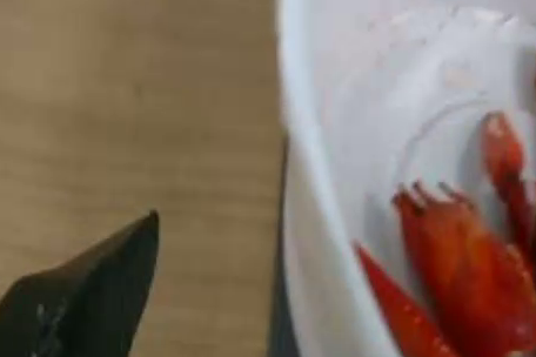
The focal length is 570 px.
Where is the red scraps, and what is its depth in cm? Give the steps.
Pixel: (475, 284)
Edge pixels: (426, 292), (518, 249)
Apparent span = sqrt((518 - 426)^2 + (292 - 249)^2) = 102 px
True span: about 3.3 cm
Depth = focal length * true span / apparent span = 570 * 3.3 / 102 = 18.4 cm
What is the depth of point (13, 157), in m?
0.193
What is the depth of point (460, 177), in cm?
22.2
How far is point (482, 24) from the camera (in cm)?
24.2
